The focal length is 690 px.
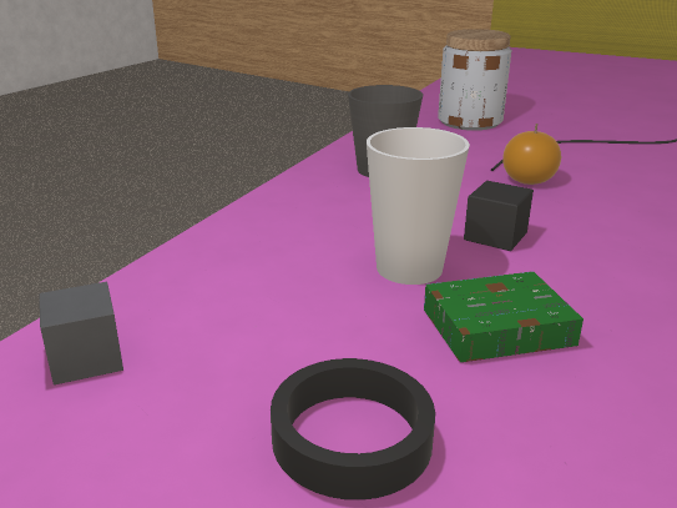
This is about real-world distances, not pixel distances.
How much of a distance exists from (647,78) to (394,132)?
0.822 m

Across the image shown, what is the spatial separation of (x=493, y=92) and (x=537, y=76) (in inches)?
13.63

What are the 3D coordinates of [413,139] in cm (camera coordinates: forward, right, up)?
(58.9, 6.3, 9.7)

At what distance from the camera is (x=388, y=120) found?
75.2 centimetres

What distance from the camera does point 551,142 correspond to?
751mm

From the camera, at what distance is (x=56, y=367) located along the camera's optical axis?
0.449m

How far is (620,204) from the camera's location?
0.732m

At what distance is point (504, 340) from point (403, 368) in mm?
73

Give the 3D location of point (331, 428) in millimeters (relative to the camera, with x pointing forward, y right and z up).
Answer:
(422, -5, -107)

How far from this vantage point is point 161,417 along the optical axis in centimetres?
42.8

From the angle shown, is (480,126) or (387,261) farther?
(480,126)

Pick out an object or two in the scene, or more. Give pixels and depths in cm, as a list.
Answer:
- block (498, 215): 62.6 cm
- box (501, 316): 49.2 cm
- cup (414, 200): 53.6 cm

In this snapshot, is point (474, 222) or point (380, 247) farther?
point (474, 222)

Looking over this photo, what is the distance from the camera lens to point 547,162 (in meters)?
0.747

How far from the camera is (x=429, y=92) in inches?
44.71

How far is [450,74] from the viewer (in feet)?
3.064

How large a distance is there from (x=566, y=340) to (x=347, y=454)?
0.208m
